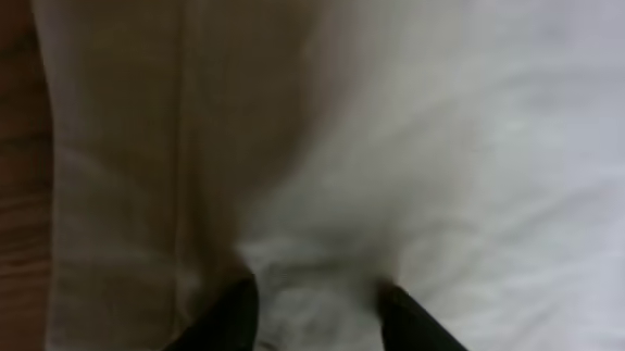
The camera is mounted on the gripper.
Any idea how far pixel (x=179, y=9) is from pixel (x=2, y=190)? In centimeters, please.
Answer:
6.9 cm
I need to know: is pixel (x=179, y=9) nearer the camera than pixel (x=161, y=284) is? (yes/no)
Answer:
Yes
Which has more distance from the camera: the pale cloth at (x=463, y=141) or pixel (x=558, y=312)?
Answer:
Pixel (x=558, y=312)
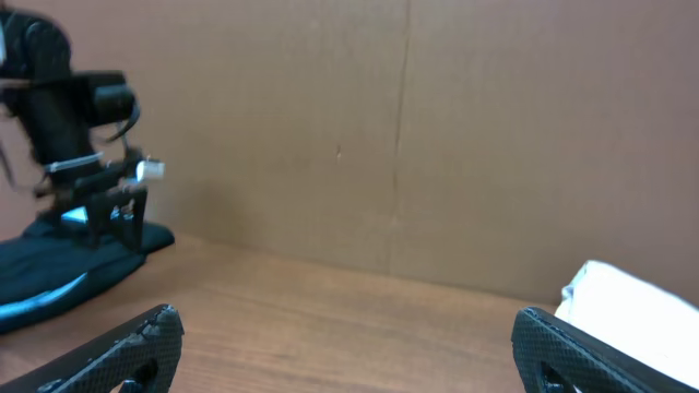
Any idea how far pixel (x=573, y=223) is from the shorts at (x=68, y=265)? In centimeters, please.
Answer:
84.1 cm
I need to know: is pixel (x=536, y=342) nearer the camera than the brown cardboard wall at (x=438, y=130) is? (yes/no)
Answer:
Yes
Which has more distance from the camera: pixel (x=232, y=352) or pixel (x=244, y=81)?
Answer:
Pixel (x=244, y=81)
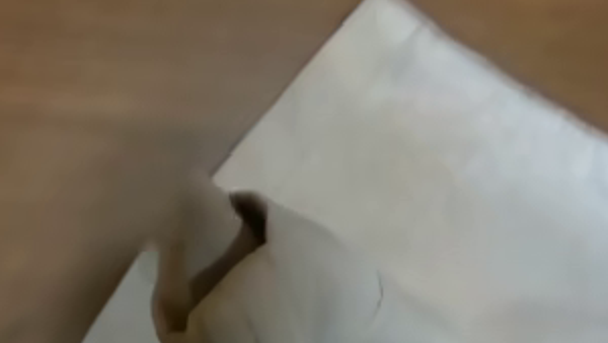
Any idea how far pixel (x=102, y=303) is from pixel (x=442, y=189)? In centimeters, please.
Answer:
16.2 cm
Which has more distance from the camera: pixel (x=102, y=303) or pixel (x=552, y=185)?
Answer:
Pixel (x=552, y=185)
